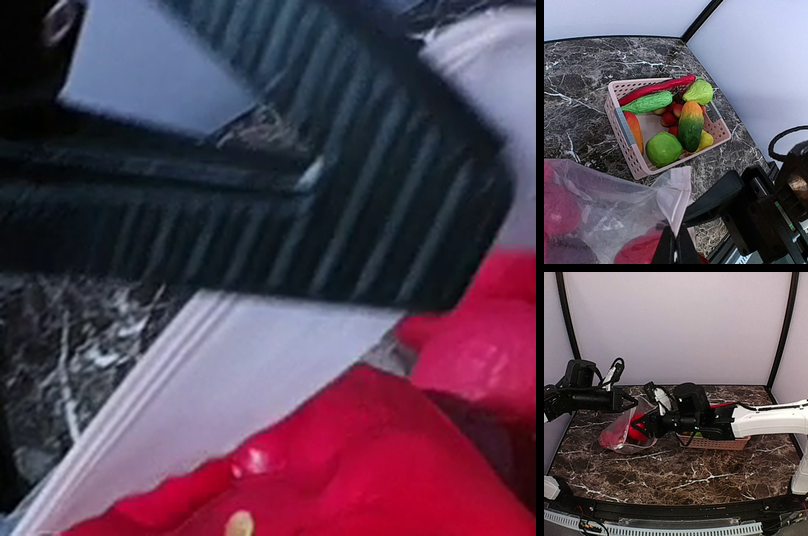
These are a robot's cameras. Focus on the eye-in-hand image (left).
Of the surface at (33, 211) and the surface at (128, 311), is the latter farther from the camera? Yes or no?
Yes.
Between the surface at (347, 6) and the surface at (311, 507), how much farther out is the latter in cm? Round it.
3 cm.
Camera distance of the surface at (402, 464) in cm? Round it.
10 cm.
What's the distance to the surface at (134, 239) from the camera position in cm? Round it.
7 cm.
